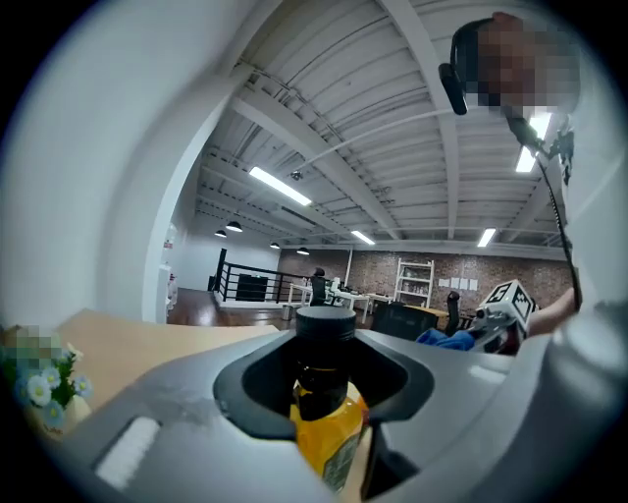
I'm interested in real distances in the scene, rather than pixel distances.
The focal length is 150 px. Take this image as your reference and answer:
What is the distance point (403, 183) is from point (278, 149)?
232.0cm

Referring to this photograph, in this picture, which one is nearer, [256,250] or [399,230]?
[399,230]

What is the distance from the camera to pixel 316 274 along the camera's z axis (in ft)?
10.497

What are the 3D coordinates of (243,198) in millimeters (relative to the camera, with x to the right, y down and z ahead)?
(-2380, -1800, 4327)

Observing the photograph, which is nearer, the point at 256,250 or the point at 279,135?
the point at 279,135

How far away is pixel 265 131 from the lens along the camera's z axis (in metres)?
1.756

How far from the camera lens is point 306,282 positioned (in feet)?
13.093

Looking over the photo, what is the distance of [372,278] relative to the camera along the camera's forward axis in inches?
198.69

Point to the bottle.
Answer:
[329, 432]

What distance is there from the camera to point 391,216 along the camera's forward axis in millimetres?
3714

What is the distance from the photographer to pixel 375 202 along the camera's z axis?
2.981 meters

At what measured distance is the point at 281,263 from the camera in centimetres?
642.3

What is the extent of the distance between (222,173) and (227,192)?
52.23 inches

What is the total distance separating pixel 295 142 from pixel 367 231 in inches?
148.49

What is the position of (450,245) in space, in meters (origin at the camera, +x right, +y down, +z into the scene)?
(4.077, -0.289, 3.612)

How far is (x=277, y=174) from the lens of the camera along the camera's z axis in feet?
9.369

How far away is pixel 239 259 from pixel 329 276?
3615mm

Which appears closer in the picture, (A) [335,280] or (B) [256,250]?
(A) [335,280]
